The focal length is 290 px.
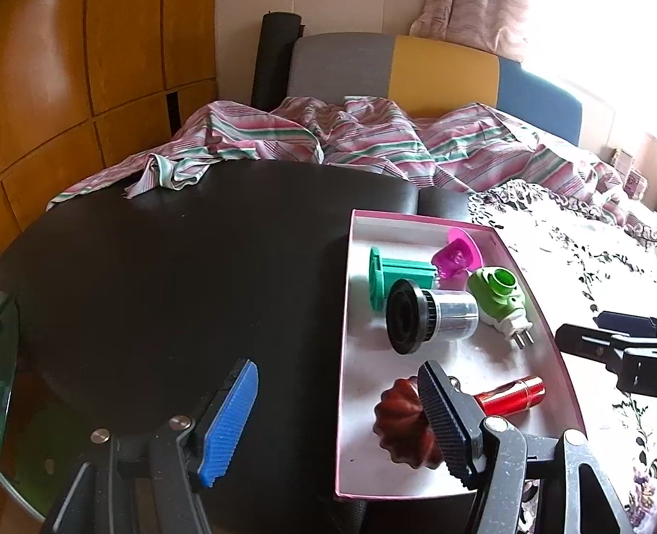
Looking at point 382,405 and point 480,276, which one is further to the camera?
point 480,276

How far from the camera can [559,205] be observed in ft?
1.65

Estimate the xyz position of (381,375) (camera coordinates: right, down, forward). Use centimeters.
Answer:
(4.0, 8.3, 21.2)

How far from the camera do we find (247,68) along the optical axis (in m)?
1.17

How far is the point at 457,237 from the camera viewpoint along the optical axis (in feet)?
0.96

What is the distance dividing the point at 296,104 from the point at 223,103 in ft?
1.09

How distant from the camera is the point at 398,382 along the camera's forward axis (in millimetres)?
174

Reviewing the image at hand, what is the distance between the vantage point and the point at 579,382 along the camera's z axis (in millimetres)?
194

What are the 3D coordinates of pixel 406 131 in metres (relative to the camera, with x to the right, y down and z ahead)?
(0.194, -0.346, 0.672)

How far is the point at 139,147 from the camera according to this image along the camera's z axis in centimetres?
88.3

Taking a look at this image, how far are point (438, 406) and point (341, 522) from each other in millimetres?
124

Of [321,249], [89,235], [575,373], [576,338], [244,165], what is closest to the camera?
[576,338]

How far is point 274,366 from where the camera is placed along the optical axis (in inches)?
8.86

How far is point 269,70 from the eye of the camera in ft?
3.22

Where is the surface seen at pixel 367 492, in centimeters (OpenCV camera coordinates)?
(2.4, 14.0, 14.3)

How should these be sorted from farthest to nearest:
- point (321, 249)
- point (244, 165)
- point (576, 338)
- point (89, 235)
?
point (244, 165) > point (89, 235) > point (321, 249) > point (576, 338)

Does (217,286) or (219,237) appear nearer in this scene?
(217,286)

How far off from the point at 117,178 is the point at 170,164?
0.654ft

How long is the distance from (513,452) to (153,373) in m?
0.26

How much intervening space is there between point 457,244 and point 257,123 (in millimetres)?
590

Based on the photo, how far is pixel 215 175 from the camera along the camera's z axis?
526 mm

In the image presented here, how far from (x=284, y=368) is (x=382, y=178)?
1.351ft

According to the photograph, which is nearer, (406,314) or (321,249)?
(406,314)
